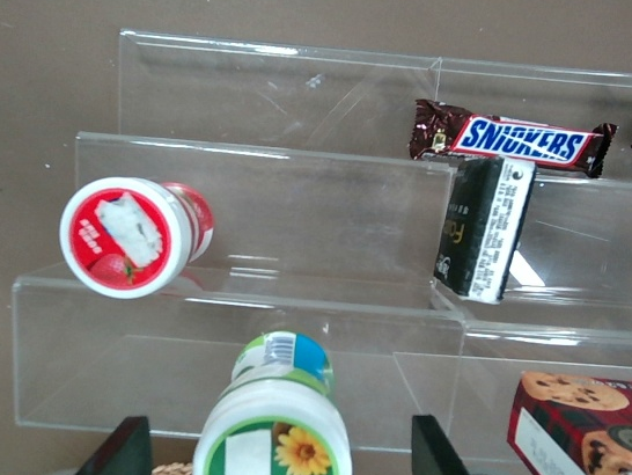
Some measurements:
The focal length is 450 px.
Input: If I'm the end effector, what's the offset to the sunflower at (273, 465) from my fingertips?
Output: left: 0.1 in / down: 0.5 in / back: 0.3 in
